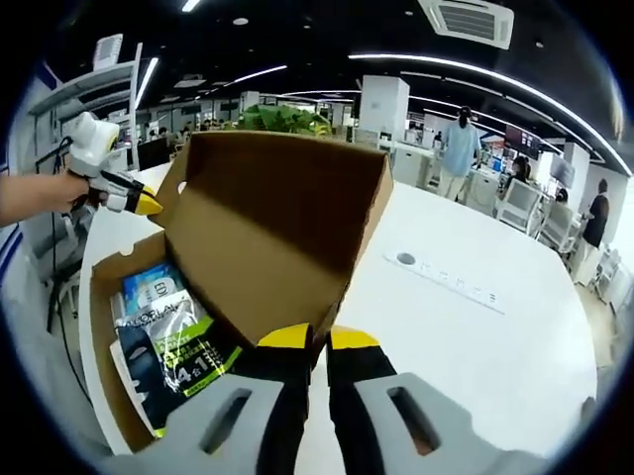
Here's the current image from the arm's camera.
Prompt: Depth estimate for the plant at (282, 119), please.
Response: 48.8 centimeters

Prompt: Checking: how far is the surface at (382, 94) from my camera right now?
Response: 431.6 centimeters

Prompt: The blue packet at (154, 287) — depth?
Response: 23.7 centimeters

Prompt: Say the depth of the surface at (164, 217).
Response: 26.5 centimeters

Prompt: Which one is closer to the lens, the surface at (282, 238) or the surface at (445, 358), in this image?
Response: the surface at (282, 238)

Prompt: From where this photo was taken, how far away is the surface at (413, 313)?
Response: 28.1 centimeters

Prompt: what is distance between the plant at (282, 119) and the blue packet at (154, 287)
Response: 48.5 centimeters

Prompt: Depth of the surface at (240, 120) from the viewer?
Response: 49.5 centimeters

